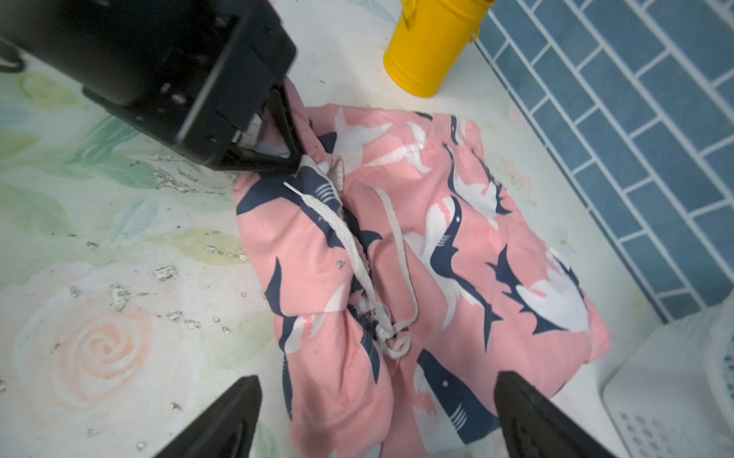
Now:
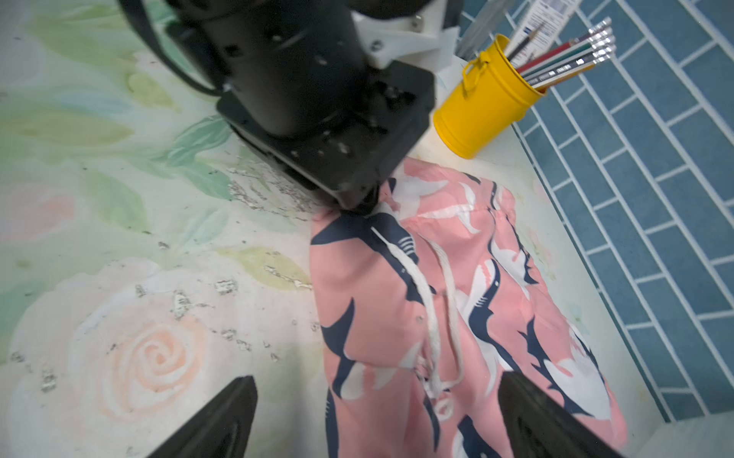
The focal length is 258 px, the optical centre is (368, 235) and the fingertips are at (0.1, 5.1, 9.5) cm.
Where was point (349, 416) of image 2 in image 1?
[295, 368]
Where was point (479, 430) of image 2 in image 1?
[441, 360]
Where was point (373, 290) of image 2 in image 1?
[294, 245]
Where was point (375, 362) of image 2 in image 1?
[306, 313]
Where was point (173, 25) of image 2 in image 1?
out of view
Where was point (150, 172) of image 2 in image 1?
[65, 176]
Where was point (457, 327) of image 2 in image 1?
[406, 268]
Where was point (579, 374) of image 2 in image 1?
[554, 293]
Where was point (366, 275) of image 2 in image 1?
[289, 232]
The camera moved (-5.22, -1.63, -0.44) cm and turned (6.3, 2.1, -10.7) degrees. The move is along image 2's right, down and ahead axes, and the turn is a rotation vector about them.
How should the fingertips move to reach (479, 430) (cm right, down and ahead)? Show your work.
Same point in image 1: (441, 360)
Lens distortion: small
With the camera's turn undone = (441, 360) rotated by (-6.3, -2.1, 10.7) degrees = (407, 407)
Shift in x = 407 - 479 = -72 px
Pixels from centre = 407 - 368 = 39 px
Depth = (focal length * move right - pixels from centre * move ahead) / shift = (258 * (-5.22) - 39 * (-0.44)) / (-72) = (-1346.76 - (-17.16)) / (-72) = -1329.6 / (-72) = 18.5 cm
Right of the camera ~ 8.0 cm
Down from the camera ~ 13.1 cm
Offset = (right, down, depth) - fingertips = (8.0, 13.1, 18.5) - (0.1, 5.1, 9.5) = (7.9, 8.0, 9.0) cm
Between the fingers? no
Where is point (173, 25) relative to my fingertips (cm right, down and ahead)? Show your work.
Same point in image 1: out of view, so can't triangulate
Estimated depth ~ 8.4 cm
Right of the camera ~ -6.4 cm
Down from the camera ~ -6.4 cm
Offset = (right, down, depth) - fingertips = (-6.4, -6.4, 8.4) - (0.1, 5.1, 9.5) = (-6.5, -11.5, -1.1) cm
Between the fingers? no
